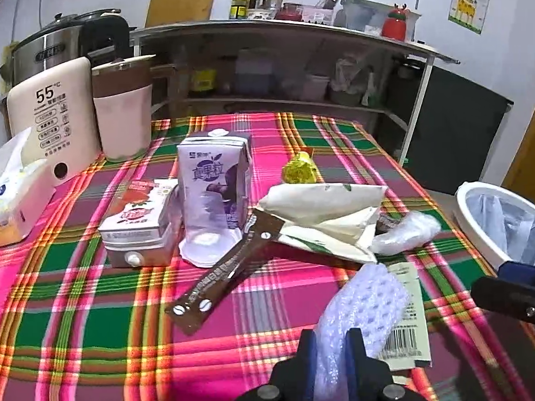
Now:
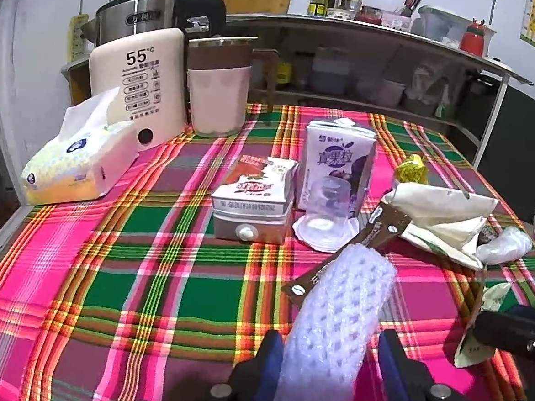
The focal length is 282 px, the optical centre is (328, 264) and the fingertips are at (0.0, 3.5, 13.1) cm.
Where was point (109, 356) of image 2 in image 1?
[37, 389]
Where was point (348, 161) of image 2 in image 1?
[220, 173]
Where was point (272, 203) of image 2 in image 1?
[147, 228]
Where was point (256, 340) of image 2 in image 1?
[143, 363]
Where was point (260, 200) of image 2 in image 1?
[137, 228]
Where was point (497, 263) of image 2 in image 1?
[397, 252]
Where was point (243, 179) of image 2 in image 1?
[128, 207]
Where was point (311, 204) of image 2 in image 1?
[196, 220]
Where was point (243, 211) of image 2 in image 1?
[126, 240]
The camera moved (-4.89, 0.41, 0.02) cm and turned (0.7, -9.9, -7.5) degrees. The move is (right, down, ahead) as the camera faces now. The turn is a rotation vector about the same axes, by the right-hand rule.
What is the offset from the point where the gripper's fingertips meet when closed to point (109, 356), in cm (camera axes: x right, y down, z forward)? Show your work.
Match in image 1: (37, 389)
Lens distortion: too large to triangulate
Depth by eye ≈ 11.4 cm
Right of the camera ≈ -12.1 cm
Down from the camera ≈ 5.1 cm
From the fingertips = (right, down, depth) − fingertips = (-12.1, 5.1, 11.4) − (0.0, 3.5, 13.1) = (-12.1, 1.6, -1.7) cm
Between the fingers? no
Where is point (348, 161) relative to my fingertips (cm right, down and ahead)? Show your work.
Match in image 1: (220, 173)
Lens distortion: too large to triangulate
Depth by eye ≈ 19.2 cm
Right of the camera ≈ 1.4 cm
Down from the camera ≈ -7.4 cm
From the fingertips = (right, down, depth) − fingertips = (1.4, -7.4, 19.2) − (0.0, 3.5, 13.1) = (1.4, -10.9, 6.1) cm
Between the fingers? no
